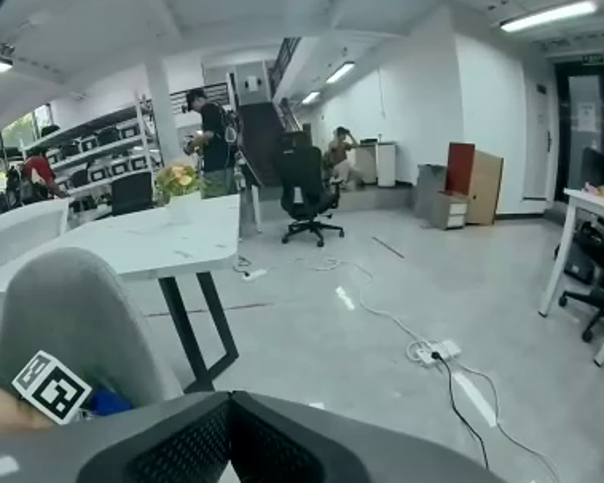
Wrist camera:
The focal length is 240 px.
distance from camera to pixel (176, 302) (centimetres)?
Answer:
49.1 centimetres.
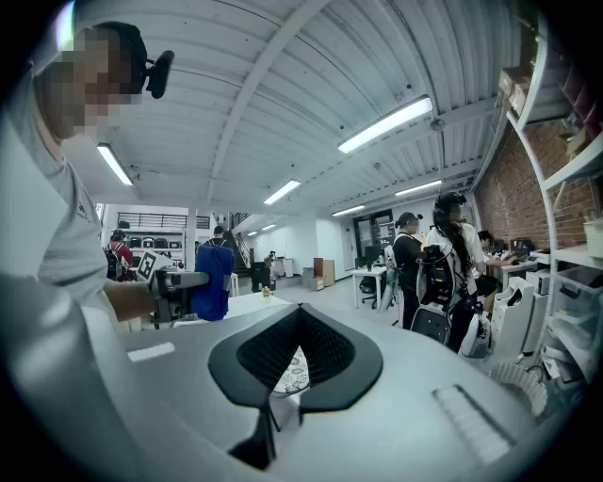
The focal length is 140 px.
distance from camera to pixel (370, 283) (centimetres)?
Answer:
270.0 centimetres.
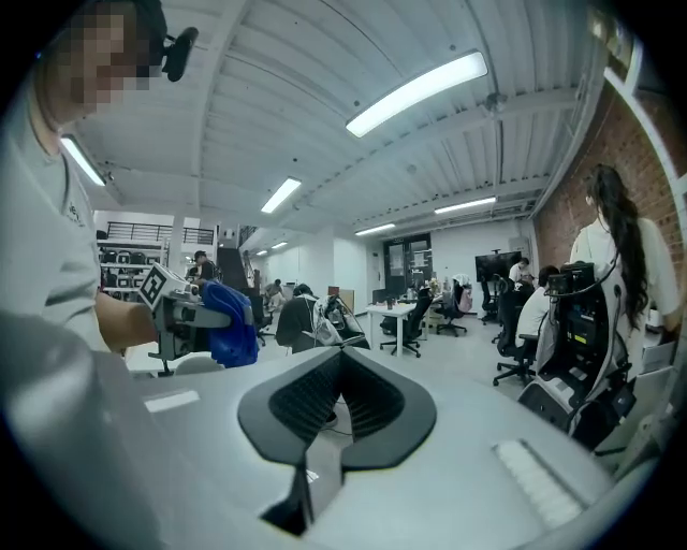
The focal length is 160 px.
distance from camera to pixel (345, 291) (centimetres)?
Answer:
429.9 centimetres.
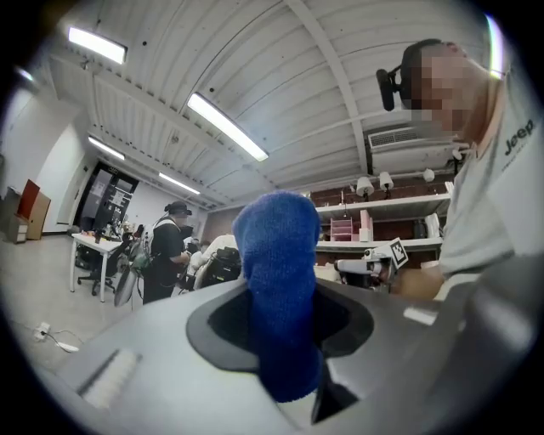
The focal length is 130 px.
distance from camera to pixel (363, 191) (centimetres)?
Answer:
133.8 centimetres.
